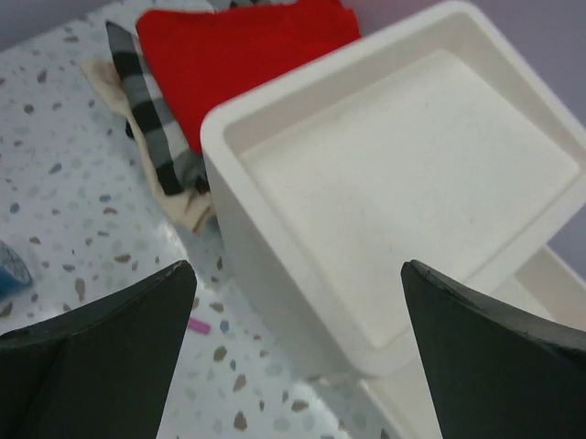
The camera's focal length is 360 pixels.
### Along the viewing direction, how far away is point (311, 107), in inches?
10.7 inches

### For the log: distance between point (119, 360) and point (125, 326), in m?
0.008 metres

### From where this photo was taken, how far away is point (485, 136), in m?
0.295 metres

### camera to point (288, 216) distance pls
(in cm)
24.5 centimetres

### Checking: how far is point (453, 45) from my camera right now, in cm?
31.8 centimetres

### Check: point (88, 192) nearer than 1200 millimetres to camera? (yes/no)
yes

